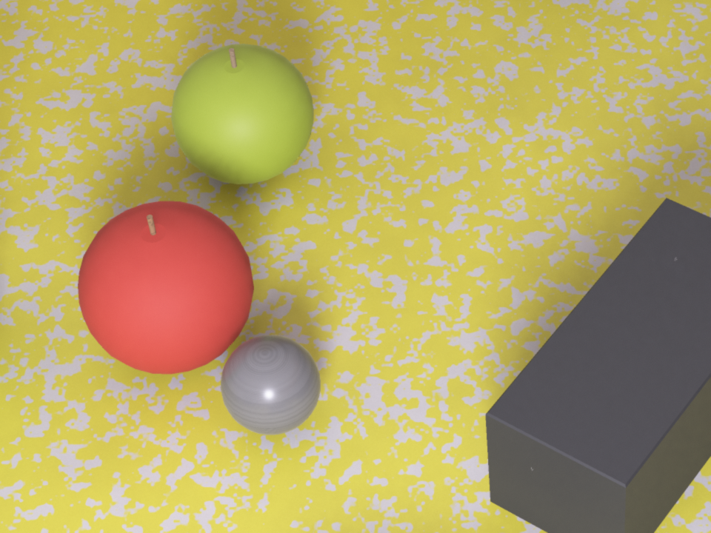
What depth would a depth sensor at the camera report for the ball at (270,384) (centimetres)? 84.3
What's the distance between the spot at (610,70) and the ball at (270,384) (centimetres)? 27.2
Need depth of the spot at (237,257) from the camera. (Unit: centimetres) 87.2
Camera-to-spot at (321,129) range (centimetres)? 99.5
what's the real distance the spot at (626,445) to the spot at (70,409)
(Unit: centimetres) 25.6
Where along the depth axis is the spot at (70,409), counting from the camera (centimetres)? 89.2
